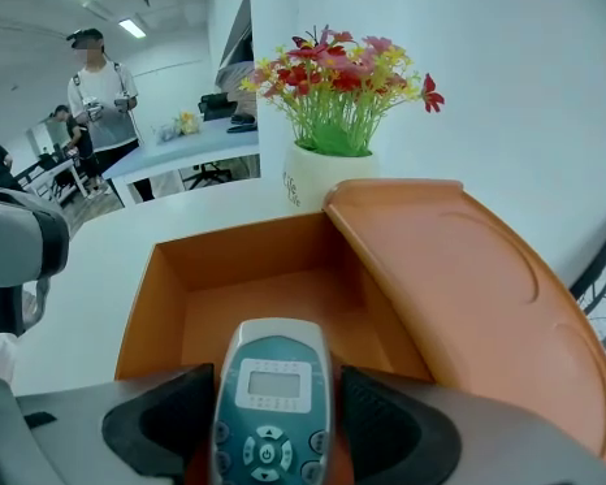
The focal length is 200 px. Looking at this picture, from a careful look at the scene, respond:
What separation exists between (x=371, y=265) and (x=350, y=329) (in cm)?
5.7

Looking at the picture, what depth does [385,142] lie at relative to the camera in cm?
38.1

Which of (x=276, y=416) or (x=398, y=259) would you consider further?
(x=398, y=259)

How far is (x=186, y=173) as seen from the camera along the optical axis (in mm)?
2081

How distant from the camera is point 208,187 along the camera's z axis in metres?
0.307

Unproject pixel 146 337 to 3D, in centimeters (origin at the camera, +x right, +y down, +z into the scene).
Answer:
(-8.3, 4.9, 7.7)

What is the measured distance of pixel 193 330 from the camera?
115mm

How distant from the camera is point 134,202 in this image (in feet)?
2.119

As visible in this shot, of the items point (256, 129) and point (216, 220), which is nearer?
point (216, 220)

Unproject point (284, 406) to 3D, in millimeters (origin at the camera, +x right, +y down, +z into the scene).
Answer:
(-6, 66, 64)

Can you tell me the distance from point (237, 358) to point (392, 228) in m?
0.108

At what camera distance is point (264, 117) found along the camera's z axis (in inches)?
21.89

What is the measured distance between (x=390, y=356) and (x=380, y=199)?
0.101 meters

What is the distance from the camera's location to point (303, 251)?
148 mm

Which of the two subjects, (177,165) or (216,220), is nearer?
(216,220)

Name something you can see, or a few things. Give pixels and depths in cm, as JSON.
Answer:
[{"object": "remote control", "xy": [271, 442], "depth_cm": 5.3}, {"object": "open orange container", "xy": [155, 280], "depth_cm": 9.9}]

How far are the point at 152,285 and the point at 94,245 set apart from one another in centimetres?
23.0

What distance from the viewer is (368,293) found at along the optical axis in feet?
0.417
